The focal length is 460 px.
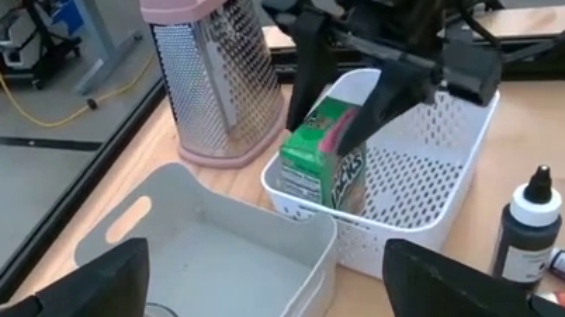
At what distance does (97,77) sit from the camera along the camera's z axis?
277.4cm

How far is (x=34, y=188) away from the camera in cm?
203.3

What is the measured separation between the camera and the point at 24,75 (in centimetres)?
279.4

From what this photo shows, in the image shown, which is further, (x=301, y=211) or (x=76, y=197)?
(x=76, y=197)

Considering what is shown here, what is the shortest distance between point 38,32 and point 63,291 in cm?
326.5

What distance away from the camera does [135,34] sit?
3112 millimetres

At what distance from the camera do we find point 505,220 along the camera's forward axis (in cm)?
33.1

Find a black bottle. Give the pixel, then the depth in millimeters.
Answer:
(529,230), 317 millimeters

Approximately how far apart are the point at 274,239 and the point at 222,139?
162 mm

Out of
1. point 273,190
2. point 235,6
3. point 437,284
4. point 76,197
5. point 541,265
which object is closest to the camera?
point 437,284

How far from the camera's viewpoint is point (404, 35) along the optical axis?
0.327m

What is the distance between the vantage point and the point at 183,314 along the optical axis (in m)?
0.393

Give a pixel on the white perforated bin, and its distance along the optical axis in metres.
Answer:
(425,183), 0.468 metres

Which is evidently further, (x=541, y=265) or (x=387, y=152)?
(x=387, y=152)

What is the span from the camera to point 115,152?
23.62 inches

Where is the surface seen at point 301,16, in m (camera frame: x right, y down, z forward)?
(0.013, -0.107, 0.354)

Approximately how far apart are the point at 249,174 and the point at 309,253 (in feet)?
0.526

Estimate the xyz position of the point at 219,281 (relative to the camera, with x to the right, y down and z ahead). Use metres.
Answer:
(-0.059, 0.115, 0.417)

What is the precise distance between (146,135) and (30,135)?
216.5 cm

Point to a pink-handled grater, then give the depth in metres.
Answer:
(225, 61), 0.491 metres

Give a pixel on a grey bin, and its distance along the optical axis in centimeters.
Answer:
(212, 277), 42.1 centimeters

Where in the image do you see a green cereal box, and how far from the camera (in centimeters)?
[316,162], 35.3 centimeters
